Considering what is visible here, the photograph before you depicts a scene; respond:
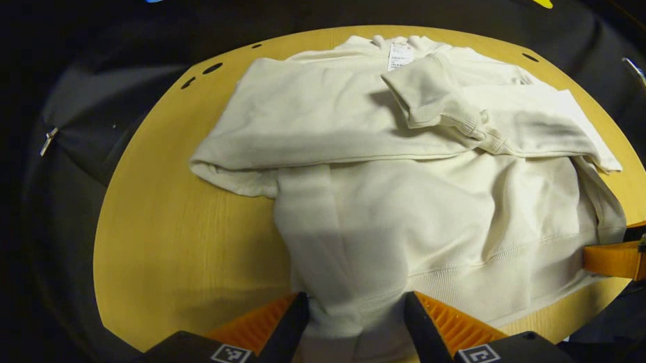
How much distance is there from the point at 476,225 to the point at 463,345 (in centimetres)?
9.8

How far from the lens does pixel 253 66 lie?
283 millimetres

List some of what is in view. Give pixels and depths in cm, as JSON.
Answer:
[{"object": "round wooden table", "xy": [175, 256], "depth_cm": 17.7}, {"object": "cream sweatshirt", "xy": [427, 200], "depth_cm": 14.3}, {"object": "cuff", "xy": [430, 95], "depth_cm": 16.5}]

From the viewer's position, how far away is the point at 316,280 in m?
0.13

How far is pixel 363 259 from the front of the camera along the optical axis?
13.1 centimetres

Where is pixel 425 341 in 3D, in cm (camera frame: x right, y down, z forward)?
(4.6, 8.6, 7.2)

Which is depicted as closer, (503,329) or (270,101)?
(503,329)

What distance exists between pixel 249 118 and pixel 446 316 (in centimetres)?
25.2

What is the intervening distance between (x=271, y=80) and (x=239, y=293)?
280mm

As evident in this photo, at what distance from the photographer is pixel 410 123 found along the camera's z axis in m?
0.17

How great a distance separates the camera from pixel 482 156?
6.41 inches

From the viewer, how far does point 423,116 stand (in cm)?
15.9

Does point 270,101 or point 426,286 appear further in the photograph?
point 270,101

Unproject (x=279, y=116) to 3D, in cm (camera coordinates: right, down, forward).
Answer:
(-4.6, -7.7, 22.3)

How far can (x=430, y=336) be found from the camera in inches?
2.77

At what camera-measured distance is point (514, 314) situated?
3.33 inches

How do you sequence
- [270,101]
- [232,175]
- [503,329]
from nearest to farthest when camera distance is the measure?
1. [503,329]
2. [232,175]
3. [270,101]

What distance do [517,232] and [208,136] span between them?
0.30 m
